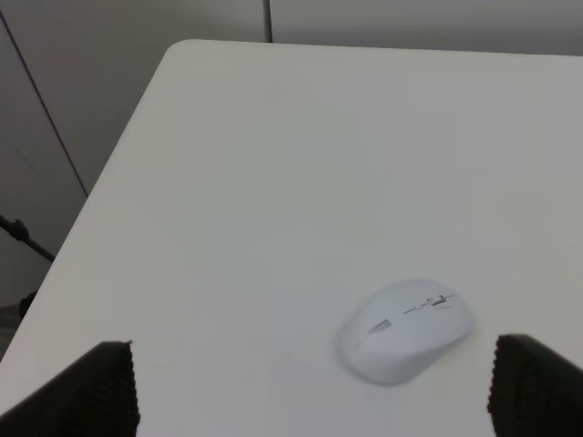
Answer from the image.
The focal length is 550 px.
**Question:** the mouse how wide
(Unit: centimetres) A rough figure will do. Reply in plain English.
**Answer:** Just about 6cm.

**Question:** Can you tell me whether the dark stand or the mouse is closer to the camera? Reply in plain English.
**Answer:** The mouse is closer.

